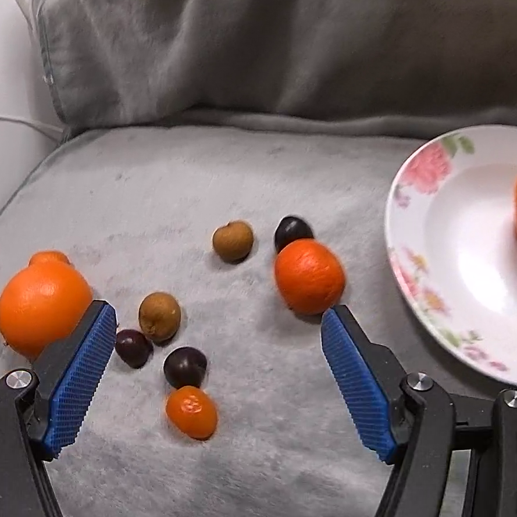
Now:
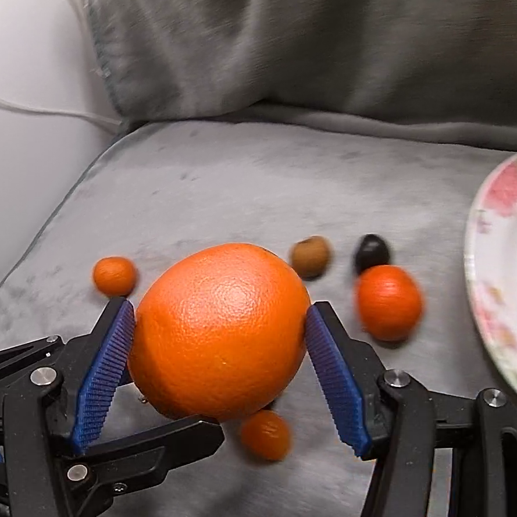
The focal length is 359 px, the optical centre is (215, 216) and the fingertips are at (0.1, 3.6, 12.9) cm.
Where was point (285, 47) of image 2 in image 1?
[215, 49]
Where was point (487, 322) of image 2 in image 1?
[409, 286]
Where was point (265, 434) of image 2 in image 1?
[186, 410]
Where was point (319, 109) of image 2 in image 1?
[249, 110]
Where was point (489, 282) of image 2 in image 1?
[411, 250]
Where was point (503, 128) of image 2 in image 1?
[427, 120]
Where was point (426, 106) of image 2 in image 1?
[351, 102]
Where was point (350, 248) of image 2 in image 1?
[272, 232]
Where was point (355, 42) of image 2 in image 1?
[282, 42]
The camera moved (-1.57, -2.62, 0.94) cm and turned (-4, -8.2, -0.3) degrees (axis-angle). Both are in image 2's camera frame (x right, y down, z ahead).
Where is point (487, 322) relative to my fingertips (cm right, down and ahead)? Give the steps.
Same point in image 1: (409, 286)
Lens distortion: too large to triangulate
Depth ~ 12.6 cm
Right of the camera ~ 12.6 cm
Down from the camera ~ 4.9 cm
From the fingertips = (right, down, depth) - fingertips = (12.6, 4.9, 12.6) - (0.1, 3.6, 12.9) = (12.5, 1.3, -0.3) cm
Would closing now pinch that exact spot? no
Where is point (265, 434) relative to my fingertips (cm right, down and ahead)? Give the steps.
Same point in image 1: (186, 410)
Lens distortion: too large to triangulate
Depth ~ 15.4 cm
Right of the camera ~ 2.5 cm
Down from the camera ~ 10.9 cm
From the fingertips = (right, down, depth) - fingertips = (2.5, 10.9, 15.4) - (0.1, 3.6, 12.9) = (2.4, 7.3, 2.5) cm
Would closing now pinch that exact spot? no
